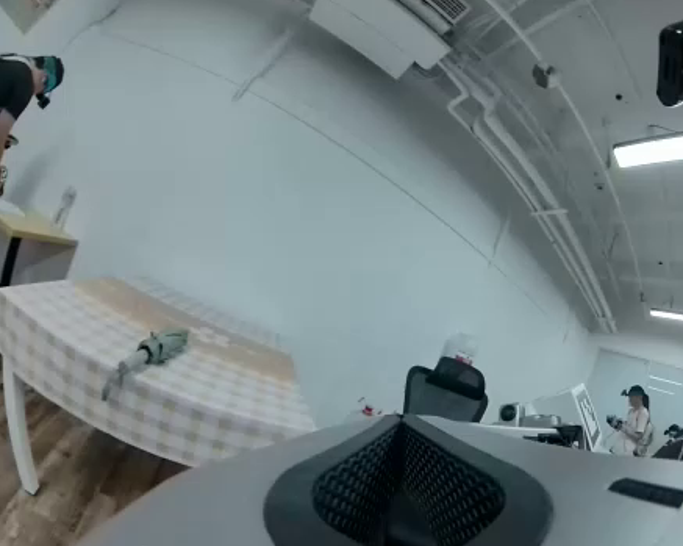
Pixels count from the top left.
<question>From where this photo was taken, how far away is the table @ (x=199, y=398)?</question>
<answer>~1.7 ft</answer>
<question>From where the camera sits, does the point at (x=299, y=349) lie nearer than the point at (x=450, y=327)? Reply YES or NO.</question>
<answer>YES</answer>
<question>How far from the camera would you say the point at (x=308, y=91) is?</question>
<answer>~5.3 ft</answer>
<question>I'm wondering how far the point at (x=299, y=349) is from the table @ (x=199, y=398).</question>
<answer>~3.6 ft</answer>
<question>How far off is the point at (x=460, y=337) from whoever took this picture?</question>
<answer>~5.9 ft</answer>
